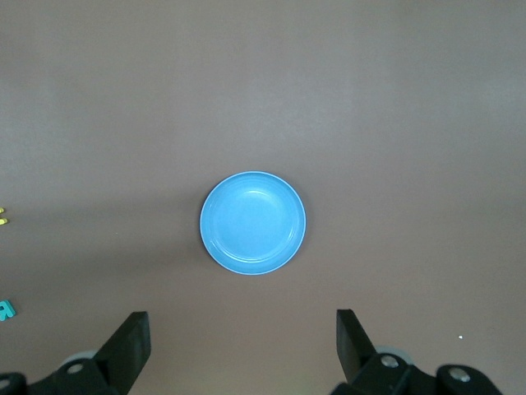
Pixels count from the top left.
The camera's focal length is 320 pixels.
Prompt: Please work out how wide the blue plate is.
Options: 19.5 centimeters | 29.9 centimeters
Response: 19.5 centimeters

Prompt: Estimate how far from the lens the blue plate is.
Options: 60.7 centimeters | 113.1 centimeters
Response: 60.7 centimeters

